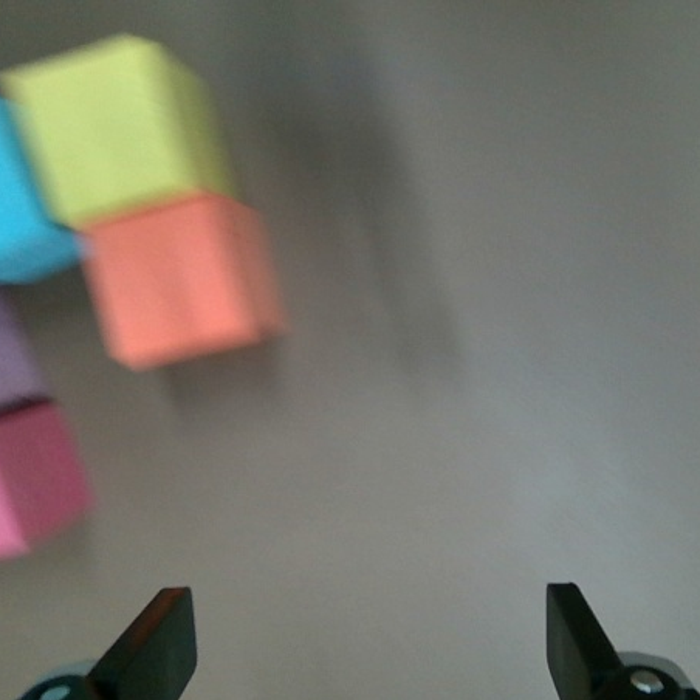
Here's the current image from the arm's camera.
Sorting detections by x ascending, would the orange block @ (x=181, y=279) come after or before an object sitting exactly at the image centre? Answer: before
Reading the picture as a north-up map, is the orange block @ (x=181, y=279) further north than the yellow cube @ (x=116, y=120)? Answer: no
